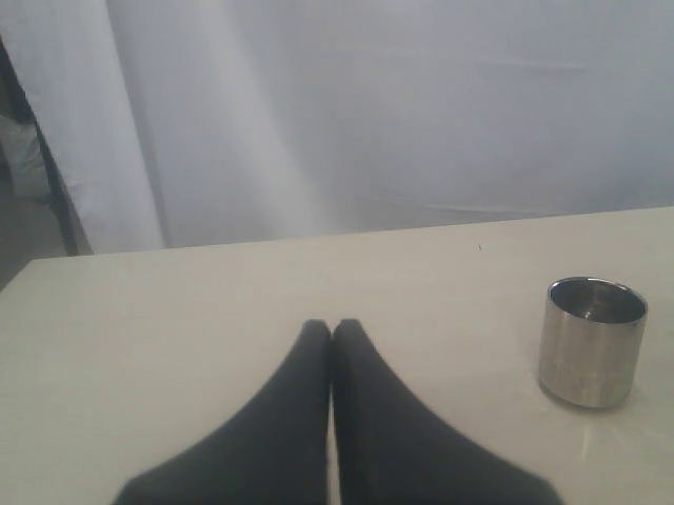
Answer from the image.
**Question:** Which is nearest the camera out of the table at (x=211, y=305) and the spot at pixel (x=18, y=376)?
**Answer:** The spot at pixel (x=18, y=376).

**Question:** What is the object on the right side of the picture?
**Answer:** It is a shiny metal cup.

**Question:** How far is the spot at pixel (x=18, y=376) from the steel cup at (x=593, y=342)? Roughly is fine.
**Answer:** About 19 inches.

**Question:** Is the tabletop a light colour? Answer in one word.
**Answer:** Yes

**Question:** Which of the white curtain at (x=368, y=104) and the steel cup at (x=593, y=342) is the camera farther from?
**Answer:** The white curtain.

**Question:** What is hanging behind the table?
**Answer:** A white curtain is hanging behind the table.

